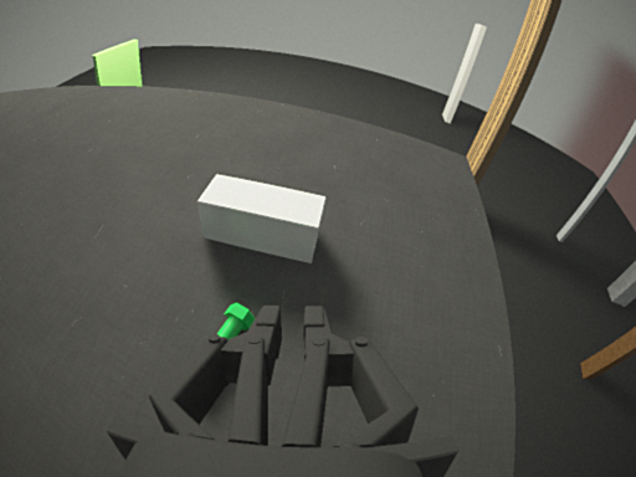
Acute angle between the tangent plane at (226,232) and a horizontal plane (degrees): 90
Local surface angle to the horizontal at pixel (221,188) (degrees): 0
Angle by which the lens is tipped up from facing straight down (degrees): 43
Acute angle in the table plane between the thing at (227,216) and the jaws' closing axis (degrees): 10
